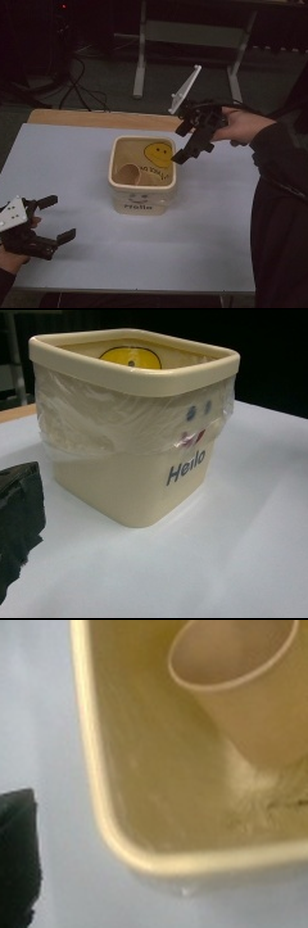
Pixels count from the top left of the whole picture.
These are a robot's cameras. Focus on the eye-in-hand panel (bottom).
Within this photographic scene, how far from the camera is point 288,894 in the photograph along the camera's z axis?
319 millimetres

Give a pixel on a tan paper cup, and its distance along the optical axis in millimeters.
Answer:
(249, 678), 233 millimeters

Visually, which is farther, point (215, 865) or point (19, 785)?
point (19, 785)

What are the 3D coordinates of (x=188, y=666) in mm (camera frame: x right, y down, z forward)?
(20, -60, 282)

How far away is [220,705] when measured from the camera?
10.00 inches

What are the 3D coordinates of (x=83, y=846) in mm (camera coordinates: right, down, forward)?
(-47, 50, 339)

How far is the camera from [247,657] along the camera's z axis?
0.956 ft

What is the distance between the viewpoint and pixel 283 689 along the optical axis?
0.249 metres

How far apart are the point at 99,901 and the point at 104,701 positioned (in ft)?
0.565

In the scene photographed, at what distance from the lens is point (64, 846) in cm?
34.0

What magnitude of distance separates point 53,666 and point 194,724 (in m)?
0.119

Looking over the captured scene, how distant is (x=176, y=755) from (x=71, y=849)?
0.115m

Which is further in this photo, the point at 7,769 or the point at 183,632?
the point at 7,769

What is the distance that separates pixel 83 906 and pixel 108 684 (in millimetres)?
176

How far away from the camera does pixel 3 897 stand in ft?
0.259

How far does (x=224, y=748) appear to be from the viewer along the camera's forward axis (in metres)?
0.318

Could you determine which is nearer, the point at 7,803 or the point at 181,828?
the point at 7,803

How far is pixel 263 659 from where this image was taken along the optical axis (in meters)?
0.291
